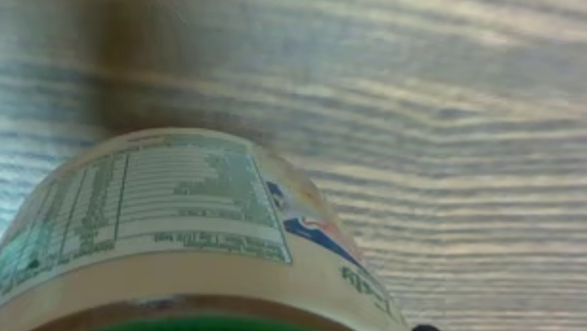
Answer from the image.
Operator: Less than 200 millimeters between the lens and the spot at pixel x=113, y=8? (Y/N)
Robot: Y
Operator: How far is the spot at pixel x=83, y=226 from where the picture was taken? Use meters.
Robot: roughly 0.073 meters
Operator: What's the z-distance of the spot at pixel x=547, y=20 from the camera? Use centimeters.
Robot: roughly 16.5 centimeters
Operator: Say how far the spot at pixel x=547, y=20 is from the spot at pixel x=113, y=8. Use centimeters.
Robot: roughly 10.8 centimeters
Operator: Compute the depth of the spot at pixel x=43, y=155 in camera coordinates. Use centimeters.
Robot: roughly 14.6 centimeters
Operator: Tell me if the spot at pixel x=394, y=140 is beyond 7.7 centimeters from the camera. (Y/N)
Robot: Y
